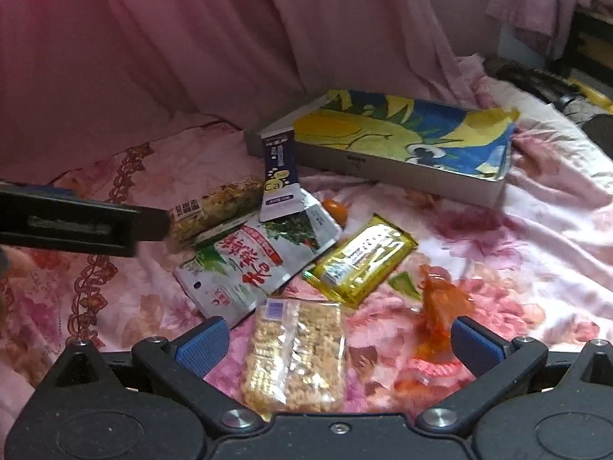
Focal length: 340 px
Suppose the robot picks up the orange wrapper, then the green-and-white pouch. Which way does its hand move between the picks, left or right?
Left
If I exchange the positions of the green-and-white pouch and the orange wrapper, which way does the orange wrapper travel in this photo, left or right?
Left
